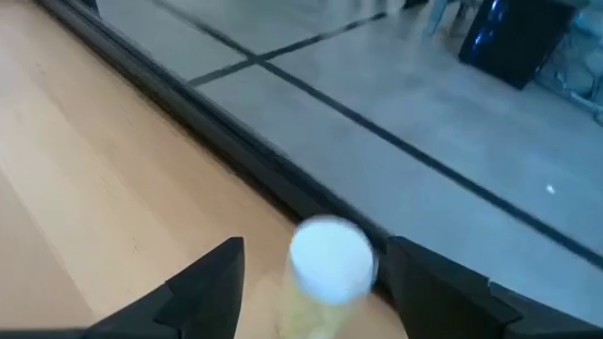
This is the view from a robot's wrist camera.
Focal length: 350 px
<question>How distant is the white cap from the gripper fingertips, in mm? Number only.</question>
<answer>3</answer>
